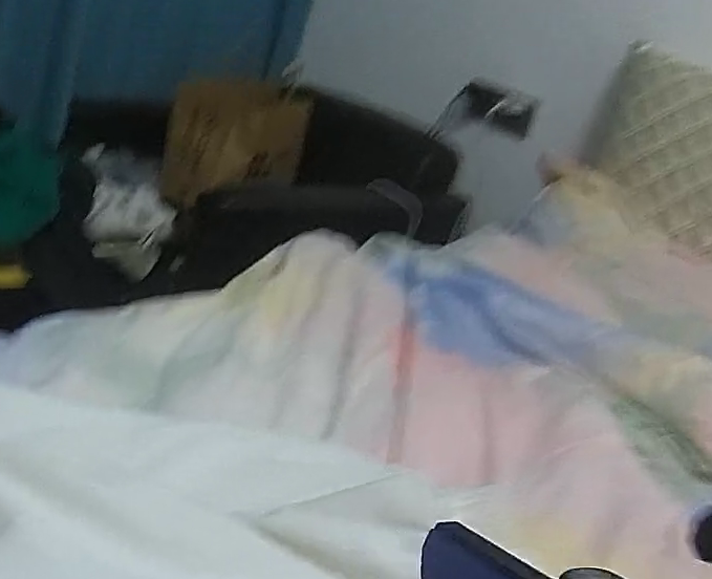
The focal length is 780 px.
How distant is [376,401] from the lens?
29.03 inches

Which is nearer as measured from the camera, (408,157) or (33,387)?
(33,387)

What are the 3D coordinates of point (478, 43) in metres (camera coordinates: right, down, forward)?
(0.269, -0.502, 1.549)

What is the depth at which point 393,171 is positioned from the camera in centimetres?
160.5

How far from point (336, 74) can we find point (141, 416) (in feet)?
4.29

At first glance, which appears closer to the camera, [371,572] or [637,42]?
[371,572]

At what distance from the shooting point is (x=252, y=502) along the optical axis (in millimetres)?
571

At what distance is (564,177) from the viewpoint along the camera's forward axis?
4.486 feet

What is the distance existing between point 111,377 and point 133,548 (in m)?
0.20

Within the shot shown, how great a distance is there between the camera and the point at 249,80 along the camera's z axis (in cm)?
172.2

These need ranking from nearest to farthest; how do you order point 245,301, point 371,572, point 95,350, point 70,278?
point 371,572 → point 95,350 → point 245,301 → point 70,278

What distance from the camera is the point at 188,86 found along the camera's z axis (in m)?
1.55

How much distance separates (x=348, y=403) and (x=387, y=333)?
0.515 ft

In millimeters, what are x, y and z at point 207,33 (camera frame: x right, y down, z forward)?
(-318, -586, 1687)

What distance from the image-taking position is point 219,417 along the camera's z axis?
2.097ft

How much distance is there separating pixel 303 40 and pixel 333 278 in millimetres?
1055

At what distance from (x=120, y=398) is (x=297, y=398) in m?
0.16

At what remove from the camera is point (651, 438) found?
837mm

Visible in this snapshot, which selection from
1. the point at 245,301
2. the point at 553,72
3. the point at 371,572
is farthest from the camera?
the point at 553,72

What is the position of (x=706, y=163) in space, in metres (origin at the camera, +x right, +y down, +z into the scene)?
(0.619, -0.221, 1.249)

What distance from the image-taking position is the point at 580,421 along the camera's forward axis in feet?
2.72

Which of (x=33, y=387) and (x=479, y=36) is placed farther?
(x=479, y=36)

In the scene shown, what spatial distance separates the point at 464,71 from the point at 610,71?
0.32 metres
